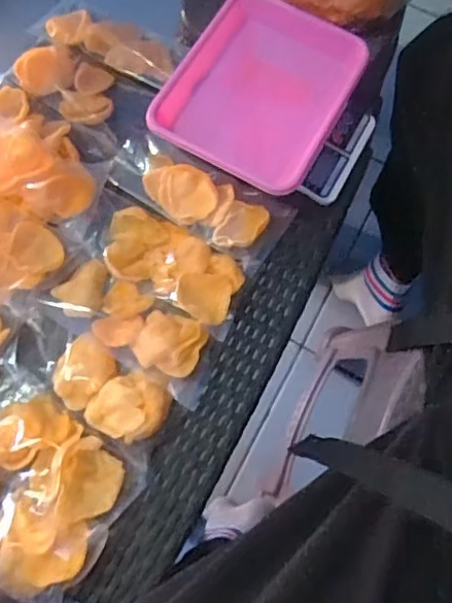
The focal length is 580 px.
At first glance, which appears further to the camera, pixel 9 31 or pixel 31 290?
pixel 9 31

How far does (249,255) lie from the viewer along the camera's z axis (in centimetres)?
62.6

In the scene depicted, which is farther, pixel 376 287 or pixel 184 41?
pixel 376 287

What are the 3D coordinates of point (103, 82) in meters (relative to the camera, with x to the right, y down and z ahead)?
(-0.151, -0.267, 0.682)

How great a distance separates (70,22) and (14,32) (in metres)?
0.791

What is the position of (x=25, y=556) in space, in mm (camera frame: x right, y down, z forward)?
(-170, 209, 555)

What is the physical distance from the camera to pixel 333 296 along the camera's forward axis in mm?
1079

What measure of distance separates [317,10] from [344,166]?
7.71 inches

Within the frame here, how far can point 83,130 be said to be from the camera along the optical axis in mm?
648

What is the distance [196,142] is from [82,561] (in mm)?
394

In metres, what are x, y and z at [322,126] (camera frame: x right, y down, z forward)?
(0.105, -0.190, 0.605)

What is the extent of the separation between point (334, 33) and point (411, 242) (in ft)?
1.056

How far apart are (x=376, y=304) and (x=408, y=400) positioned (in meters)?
0.330

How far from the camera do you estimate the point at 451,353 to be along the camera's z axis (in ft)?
1.782

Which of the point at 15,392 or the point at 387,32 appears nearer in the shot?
the point at 15,392

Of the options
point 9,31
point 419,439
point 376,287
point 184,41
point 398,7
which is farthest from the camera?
point 9,31

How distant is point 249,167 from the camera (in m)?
0.586

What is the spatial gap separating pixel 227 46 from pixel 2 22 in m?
0.910

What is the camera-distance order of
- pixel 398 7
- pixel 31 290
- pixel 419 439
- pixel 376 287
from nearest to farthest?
1. pixel 419 439
2. pixel 31 290
3. pixel 398 7
4. pixel 376 287

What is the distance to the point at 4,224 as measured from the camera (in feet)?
2.008

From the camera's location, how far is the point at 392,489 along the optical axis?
1.615 ft

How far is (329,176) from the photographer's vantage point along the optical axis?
2.117ft

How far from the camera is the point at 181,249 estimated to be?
626mm
